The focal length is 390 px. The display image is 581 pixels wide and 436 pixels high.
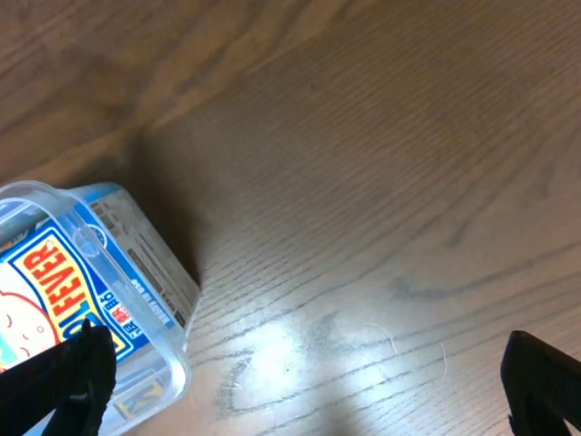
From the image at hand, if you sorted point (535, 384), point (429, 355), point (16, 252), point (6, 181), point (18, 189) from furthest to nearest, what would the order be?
point (429, 355) → point (6, 181) → point (16, 252) → point (18, 189) → point (535, 384)

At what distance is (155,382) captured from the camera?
0.732ft

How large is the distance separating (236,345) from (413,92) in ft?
0.751

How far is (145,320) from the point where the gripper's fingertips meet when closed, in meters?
0.137

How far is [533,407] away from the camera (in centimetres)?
8.1

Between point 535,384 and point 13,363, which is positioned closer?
point 535,384

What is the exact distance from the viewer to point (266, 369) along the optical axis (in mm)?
314

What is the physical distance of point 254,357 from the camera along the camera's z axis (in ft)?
1.022

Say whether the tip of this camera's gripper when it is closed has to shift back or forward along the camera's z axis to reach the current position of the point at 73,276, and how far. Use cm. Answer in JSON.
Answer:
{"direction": "forward", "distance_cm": 14.1}

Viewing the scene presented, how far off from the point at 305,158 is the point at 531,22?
17.8 centimetres

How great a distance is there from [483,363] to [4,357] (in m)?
0.340

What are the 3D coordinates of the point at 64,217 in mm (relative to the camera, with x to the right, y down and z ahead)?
(-108, 0, 193)

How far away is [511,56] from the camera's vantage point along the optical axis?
0.853 ft

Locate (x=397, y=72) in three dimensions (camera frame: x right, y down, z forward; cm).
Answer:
(7.3, -9.9, 26.2)

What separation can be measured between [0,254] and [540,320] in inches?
15.06

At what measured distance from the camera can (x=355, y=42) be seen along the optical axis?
25.8 centimetres

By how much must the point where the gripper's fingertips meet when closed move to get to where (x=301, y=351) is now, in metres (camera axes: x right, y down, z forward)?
(0.006, 0.071, 0.216)

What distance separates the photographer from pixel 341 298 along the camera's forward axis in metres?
0.301

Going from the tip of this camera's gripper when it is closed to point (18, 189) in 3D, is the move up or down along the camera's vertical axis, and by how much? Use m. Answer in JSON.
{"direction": "up", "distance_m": 0.048}

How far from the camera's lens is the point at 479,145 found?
0.274 m

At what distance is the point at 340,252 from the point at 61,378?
0.230 metres

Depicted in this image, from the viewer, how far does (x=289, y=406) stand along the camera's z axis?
1.058 feet

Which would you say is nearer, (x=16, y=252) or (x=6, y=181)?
(x=16, y=252)

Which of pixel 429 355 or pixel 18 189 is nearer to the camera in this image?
pixel 18 189

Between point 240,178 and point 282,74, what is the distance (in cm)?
7.6

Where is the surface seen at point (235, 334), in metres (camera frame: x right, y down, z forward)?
(-0.042, 0.091, 0.307)

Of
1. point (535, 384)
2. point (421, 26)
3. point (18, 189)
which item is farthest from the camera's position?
point (421, 26)
